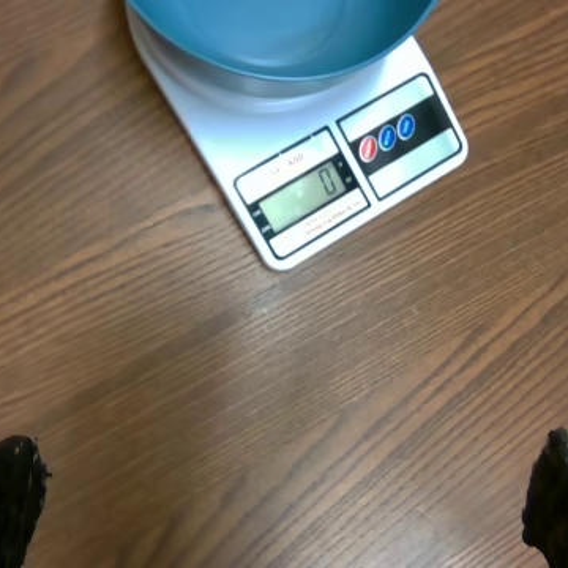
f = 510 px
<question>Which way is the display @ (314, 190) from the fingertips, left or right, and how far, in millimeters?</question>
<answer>The left/right gap between the gripper fingers and the display @ (314, 190) measures 13 mm to the right.</answer>
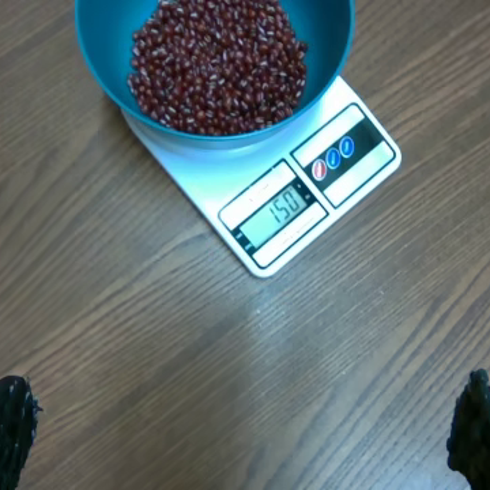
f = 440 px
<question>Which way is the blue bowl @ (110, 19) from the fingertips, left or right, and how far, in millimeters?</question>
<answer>The left/right gap between the gripper fingers and the blue bowl @ (110, 19) measures 94 mm to the left.</answer>
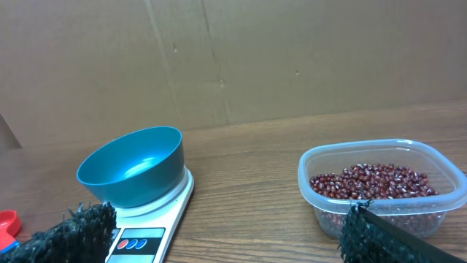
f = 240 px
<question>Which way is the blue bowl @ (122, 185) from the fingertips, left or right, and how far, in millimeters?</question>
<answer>The left/right gap between the gripper fingers and the blue bowl @ (122, 185) measures 145 mm to the left.</answer>
